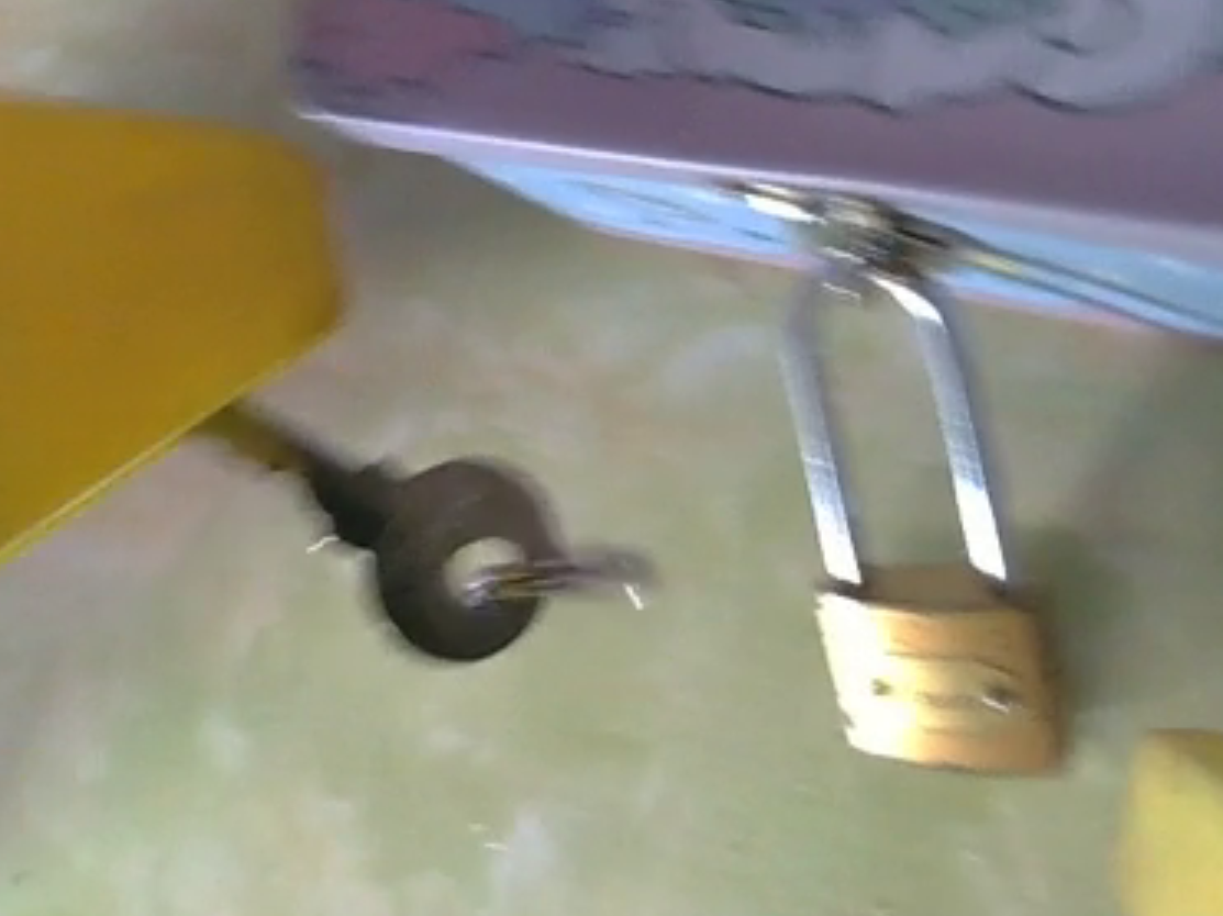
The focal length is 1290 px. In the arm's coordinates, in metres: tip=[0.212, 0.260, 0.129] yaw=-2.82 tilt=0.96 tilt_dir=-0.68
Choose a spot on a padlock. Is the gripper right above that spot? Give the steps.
Padlock: pixel (937, 650)
Where the gripper would land: (1006, 770)
Gap right in the picture ≈ -0.004 m
Gap up in the picture ≈ 0.016 m
Picture right, in the arm's axes = (cos(yaw), sin(yaw)) = (cos(-2.82), sin(-2.82)) = (-0.949, -0.316)
Picture up, in the arm's axes = (-sin(yaw), cos(yaw)) = (0.316, -0.949)
Move = gap right × picture right + gap up × picture up = -0.004 × (-0.949, -0.316) + 0.016 × (0.316, -0.949) = (0.009, -0.014) m
Goal = tip + move = (0.212, 0.260) + (0.009, -0.014) = (0.221, 0.246) m
Length of the move = √(0.009² + (-0.014)²) = 0.017 m
Lined up (within 0.02 m)? 0.017 < 0.02, so yes
